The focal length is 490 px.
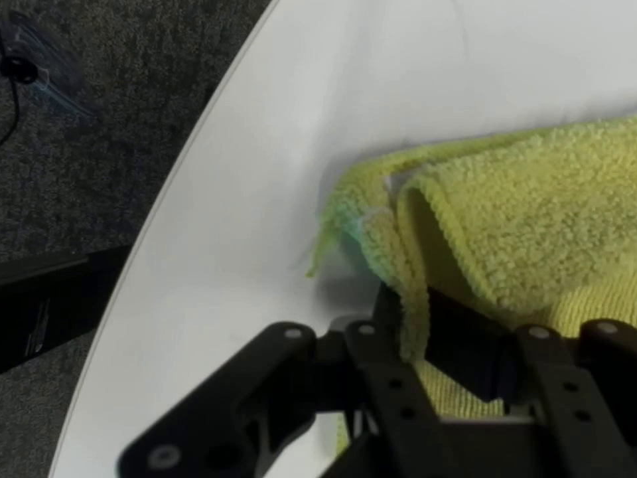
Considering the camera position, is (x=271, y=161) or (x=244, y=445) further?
(x=271, y=161)

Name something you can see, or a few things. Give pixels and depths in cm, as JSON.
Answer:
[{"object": "lime towel", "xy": [588, 206], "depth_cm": 14.9}]

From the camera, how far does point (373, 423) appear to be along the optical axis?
92mm

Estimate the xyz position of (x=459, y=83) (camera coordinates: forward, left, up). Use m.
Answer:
(0.157, -0.045, 0.050)

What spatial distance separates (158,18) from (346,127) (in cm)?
86.0

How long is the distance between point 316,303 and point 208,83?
0.807 metres

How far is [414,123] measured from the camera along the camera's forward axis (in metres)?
0.160

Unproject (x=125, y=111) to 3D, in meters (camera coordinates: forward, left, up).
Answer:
(0.917, 0.363, 0.239)

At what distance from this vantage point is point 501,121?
0.514 feet

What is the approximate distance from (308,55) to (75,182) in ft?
3.028

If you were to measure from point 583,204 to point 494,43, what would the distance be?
0.057 meters

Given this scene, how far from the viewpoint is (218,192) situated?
173 millimetres

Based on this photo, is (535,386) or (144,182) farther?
(144,182)

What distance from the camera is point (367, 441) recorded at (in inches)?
3.56

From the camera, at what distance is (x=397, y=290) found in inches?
5.90

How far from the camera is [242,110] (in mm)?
167

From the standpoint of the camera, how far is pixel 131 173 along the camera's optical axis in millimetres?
934

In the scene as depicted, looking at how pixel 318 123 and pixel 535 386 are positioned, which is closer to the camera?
pixel 535 386
